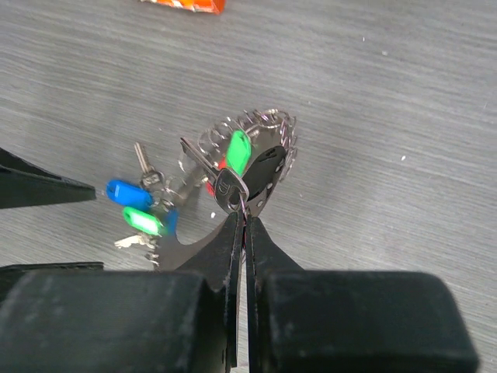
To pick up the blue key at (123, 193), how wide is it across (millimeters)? Approximately 20 mm.
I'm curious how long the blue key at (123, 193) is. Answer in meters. I'd put the blue key at (123, 193) at 0.045 m.
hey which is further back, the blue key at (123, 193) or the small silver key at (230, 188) The blue key, I'd say.
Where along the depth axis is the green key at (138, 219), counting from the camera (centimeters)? 27.5 cm, roughly.
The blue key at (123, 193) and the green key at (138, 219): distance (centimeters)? About 2.8 cm apart.
